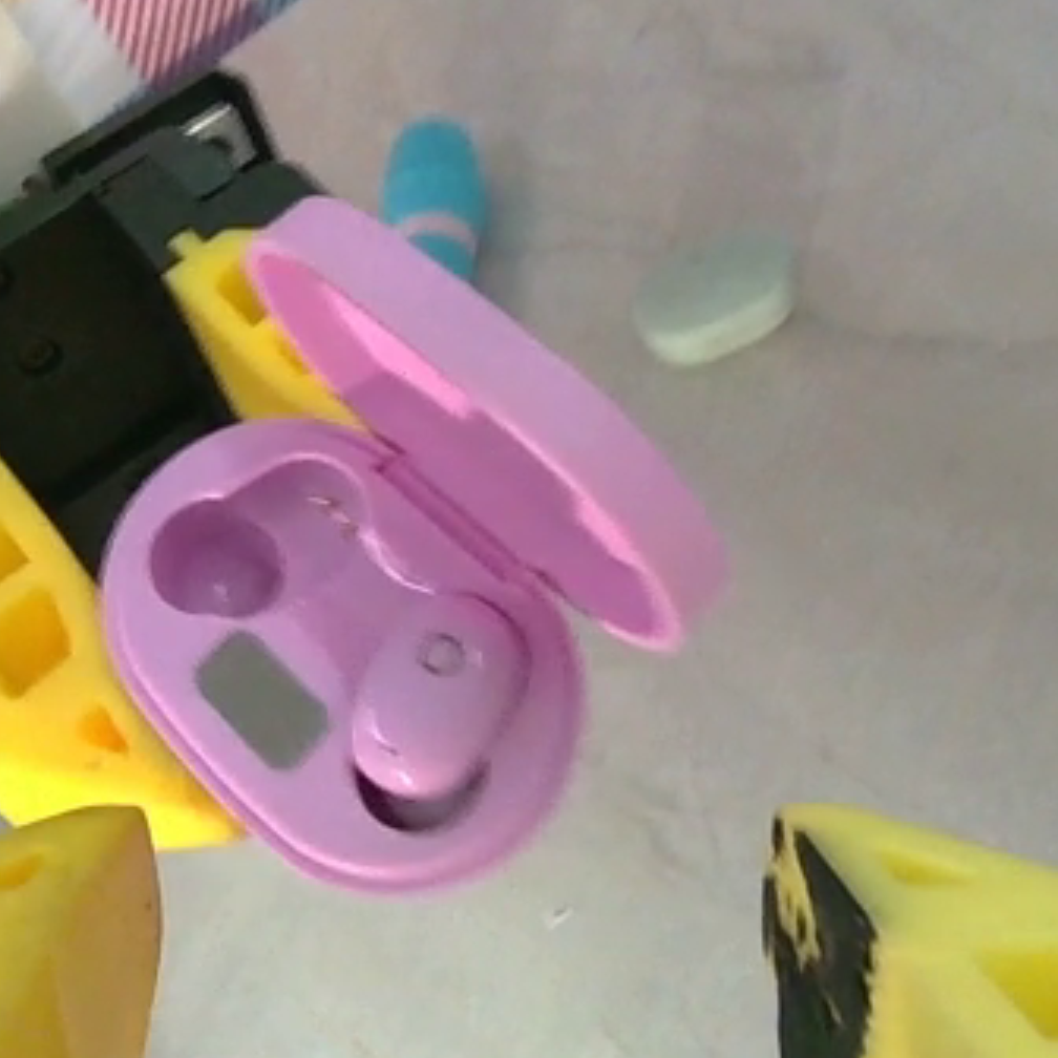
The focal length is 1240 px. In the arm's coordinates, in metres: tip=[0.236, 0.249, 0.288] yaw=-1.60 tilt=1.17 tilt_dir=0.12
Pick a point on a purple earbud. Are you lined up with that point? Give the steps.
Purple earbud: pixel (429, 741)
Spot straight below the gripper: below the picture
Error right in the picture: about -0.010 m
Error up in the picture: about 0.020 m
Picture right, in the arm's axes = (cos(yaw), sin(yaw)) = (cos(-1.60), sin(-1.60)) = (-0.029, -1.000)
Picture up, in the arm's axes = (-sin(yaw), cos(yaw)) = (1.000, -0.029)
Move = error right * picture right + error up * picture up = -0.010 * (-0.029, -1.000) + 0.020 * (1.000, -0.029) = (0.020, 0.009) m
New position = tip + move = (0.236, 0.249) + (0.020, 0.009) = (0.256, 0.258) m
Distance to move = sqrt(0.020^2 + 0.009^2) = 0.022 m
Lined up (within 0.02 m)? 0.022 >= 0.02, so no
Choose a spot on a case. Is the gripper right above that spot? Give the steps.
Case: pixel (360, 700)
Spot straight below the gripper: below the picture
Error right in the picture: about -0.017 m
Error up in the picture: about 0.025 m
Picture right, in the arm's axes = (cos(yaw), sin(yaw)) = (cos(-1.60), sin(-1.60)) = (-0.029, -1.000)
Picture up, in the arm's axes = (-sin(yaw), cos(yaw)) = (1.000, -0.029)
Move = error right * picture right + error up * picture up = -0.017 * (-0.029, -1.000) + 0.025 * (1.000, -0.029) = (0.025, 0.016) m
New position = tip + move = (0.236, 0.249) + (0.025, 0.016) = (0.261, 0.265) m
Distance to move = sqrt(0.025^2 + 0.016^2) = 0.030 m
Lined up (within 0.02 m)? 0.030 >= 0.02, so no
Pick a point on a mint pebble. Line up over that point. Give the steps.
Mint pebble: pixel (716, 297)
Spot straight below the gripper: below the picture
Error right in the picture: about 0.013 m
Error up in the picture: about 0.278 m
Picture right, in the arm's axes = (cos(yaw), sin(yaw)) = (cos(-1.60), sin(-1.60)) = (-0.029, -1.000)
Picture up, in the arm's axes = (-sin(yaw), cos(yaw)) = (1.000, -0.029)
Move = error right * picture right + error up * picture up = 0.013 * (-0.029, -1.000) + 0.278 * (1.000, -0.029) = (0.278, -0.021) m
New position = tip + move = (0.236, 0.249) + (0.278, -0.021) = (0.514, 0.228) m
Distance to move = sqrt(0.278^2 + (-0.021)^2) = 0.279 m
Lined up to begin with (within 0.02 m)? 0.279 >= 0.02, so no
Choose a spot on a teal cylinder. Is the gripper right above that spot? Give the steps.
Teal cylinder: pixel (436, 187)
Spot straight below the gripper: below the picture
Error right in the picture: about -0.090 m
Error up in the picture: about 0.367 m
Picture right, in the arm's axes = (cos(yaw), sin(yaw)) = (cos(-1.60), sin(-1.60)) = (-0.029, -1.000)
Picture up, in the arm's axes = (-sin(yaw), cos(yaw)) = (1.000, -0.029)
Move = error right * picture right + error up * picture up = -0.090 * (-0.029, -1.000) + 0.367 * (1.000, -0.029) = (0.370, 0.079) m
New position = tip + move = (0.236, 0.249) + (0.370, 0.079) = (0.606, 0.328) m
Distance to move = sqrt(0.370^2 + 0.079^2) = 0.378 m
Lined up (within 0.02 m)? 0.378 >= 0.02, so no
